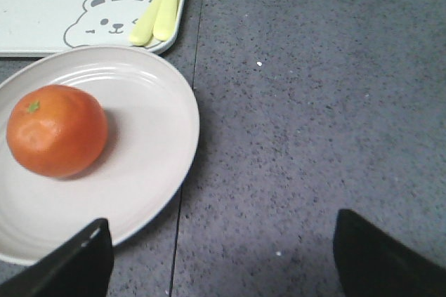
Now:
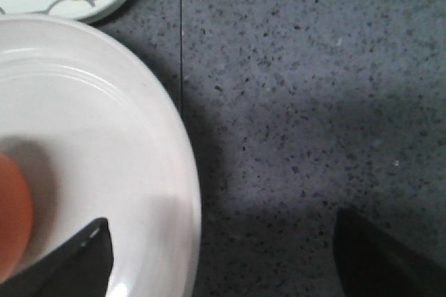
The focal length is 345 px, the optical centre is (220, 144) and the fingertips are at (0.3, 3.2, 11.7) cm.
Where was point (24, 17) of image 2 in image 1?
[127, 48]
